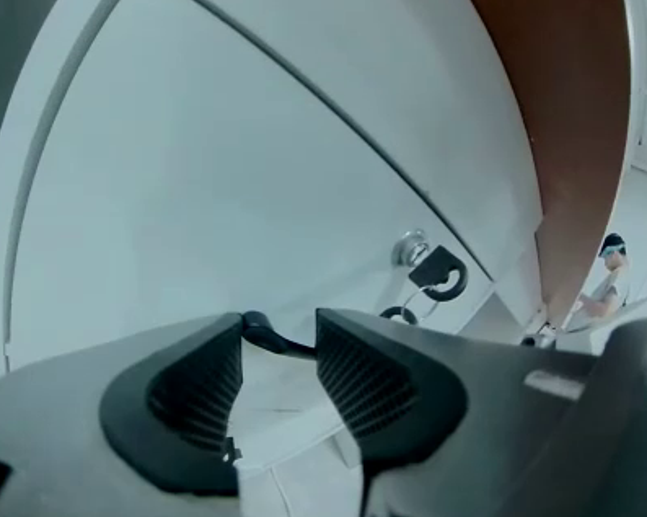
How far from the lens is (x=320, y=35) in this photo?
0.173 feet

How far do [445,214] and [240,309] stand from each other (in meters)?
0.108

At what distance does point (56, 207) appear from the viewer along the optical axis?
4.9 cm

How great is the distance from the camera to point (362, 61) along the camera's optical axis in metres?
0.062

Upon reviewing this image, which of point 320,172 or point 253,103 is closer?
point 253,103

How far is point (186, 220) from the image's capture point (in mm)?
71

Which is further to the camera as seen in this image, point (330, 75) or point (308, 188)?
point (308, 188)

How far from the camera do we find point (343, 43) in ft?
0.185

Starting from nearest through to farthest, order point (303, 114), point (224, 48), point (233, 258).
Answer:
point (224, 48) < point (303, 114) < point (233, 258)

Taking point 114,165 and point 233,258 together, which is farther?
point 233,258

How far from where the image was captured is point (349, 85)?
0.215 feet

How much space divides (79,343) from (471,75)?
21.2cm

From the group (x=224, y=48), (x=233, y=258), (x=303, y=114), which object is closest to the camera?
(x=224, y=48)

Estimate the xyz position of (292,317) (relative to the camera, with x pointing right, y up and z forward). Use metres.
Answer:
(-0.014, -0.028, 0.120)

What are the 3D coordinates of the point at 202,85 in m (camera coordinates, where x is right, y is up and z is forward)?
(-0.031, 0.045, 0.049)

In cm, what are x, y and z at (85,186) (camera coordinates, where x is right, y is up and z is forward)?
(-7.0, 1.8, 5.0)

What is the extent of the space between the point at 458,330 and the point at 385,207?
19.1cm

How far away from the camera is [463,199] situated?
4.87 inches

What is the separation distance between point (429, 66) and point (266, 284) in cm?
10.6

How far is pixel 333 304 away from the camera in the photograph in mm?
126

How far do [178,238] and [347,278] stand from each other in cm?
7.6

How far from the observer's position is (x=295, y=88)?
0.198ft
